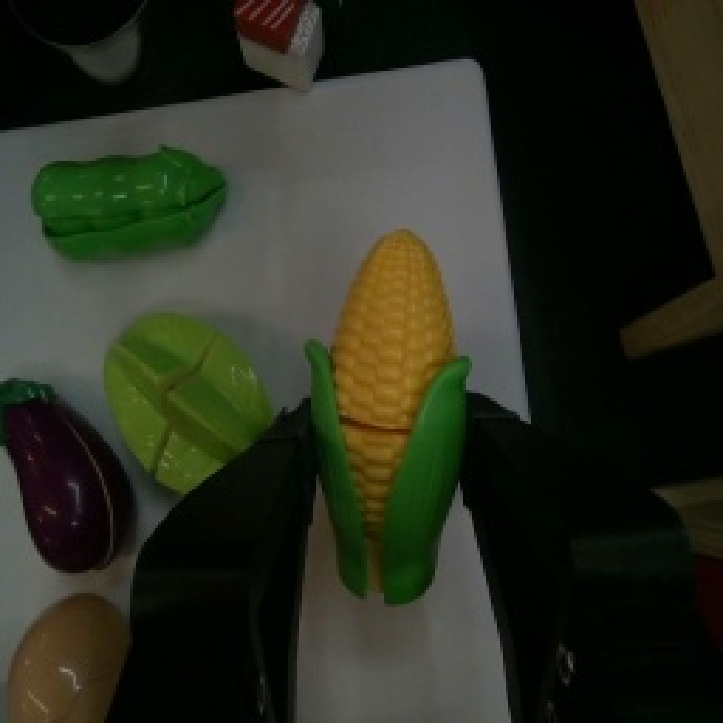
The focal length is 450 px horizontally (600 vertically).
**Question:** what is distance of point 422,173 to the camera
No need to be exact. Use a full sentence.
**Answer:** The depth at point 422,173 is 221 mm.

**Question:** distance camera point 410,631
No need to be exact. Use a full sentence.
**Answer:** The distance from the camera to point 410,631 is 186 mm.

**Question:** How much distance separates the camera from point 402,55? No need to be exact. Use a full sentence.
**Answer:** Point 402,55 is at a depth of 234 mm.

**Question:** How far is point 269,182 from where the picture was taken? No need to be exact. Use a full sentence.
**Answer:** Point 269,182 is at a depth of 221 mm.

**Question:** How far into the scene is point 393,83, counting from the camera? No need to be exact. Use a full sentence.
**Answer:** The camera is separated from point 393,83 by 229 mm.

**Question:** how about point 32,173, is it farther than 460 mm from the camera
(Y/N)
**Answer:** N.

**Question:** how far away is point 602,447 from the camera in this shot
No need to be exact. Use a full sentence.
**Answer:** The estimated depth of point 602,447 from the camera is 201 mm.

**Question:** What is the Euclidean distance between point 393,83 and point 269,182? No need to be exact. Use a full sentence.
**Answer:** The distance of point 393,83 from point 269,182 is about 75 mm.

